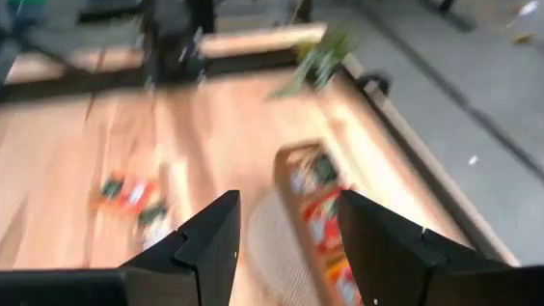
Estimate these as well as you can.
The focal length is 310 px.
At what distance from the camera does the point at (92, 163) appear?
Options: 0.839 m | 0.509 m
0.509 m
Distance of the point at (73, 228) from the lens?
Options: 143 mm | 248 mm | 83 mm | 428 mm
428 mm
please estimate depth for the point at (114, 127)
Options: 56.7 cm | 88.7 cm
56.7 cm
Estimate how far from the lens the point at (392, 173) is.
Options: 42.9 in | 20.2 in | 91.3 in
20.2 in
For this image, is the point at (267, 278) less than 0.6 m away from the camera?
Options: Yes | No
Yes
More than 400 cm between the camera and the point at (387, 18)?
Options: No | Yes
No
